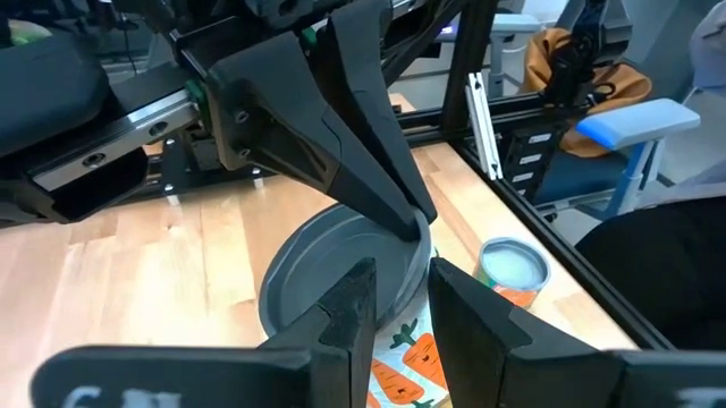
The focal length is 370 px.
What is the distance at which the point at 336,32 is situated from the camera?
12.2 cm

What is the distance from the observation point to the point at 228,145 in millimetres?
135

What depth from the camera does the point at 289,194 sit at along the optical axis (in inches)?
19.05

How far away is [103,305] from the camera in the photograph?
1.170ft

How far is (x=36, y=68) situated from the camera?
8.8 cm

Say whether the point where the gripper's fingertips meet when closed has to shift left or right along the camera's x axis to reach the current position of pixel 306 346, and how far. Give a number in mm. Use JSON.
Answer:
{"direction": "left", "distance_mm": 19}

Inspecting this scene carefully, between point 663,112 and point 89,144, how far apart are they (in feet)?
3.242

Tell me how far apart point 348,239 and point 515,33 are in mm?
1228

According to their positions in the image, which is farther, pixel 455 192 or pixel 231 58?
pixel 455 192

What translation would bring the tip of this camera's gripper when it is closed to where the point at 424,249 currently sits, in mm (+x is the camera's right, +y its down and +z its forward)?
(9, -5, 11)

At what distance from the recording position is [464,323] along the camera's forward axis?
76 millimetres

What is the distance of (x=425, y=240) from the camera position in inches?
4.83

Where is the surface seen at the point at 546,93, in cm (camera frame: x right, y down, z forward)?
(32.0, -20.3, 64.8)

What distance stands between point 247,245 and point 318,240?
28.6 cm

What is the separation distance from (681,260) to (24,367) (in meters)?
0.806

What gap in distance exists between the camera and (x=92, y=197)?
5.12 inches

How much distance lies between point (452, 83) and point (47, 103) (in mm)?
502

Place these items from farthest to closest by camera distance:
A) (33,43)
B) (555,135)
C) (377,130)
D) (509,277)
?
(555,135) > (509,277) > (377,130) > (33,43)

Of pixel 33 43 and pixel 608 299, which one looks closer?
pixel 33 43

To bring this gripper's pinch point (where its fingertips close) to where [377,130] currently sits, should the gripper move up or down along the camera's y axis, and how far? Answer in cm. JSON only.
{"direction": "up", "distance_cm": 4.6}

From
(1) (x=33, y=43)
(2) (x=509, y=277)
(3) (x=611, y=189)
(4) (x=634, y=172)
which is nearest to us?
(1) (x=33, y=43)

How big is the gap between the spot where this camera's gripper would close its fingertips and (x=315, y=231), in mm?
58

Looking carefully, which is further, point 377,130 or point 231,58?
point 377,130

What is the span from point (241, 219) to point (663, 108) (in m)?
0.888

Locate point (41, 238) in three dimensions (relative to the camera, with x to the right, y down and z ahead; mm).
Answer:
(-370, 35, 414)

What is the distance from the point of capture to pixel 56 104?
8.7 cm

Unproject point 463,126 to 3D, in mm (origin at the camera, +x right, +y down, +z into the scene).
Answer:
(150, -126, 568)
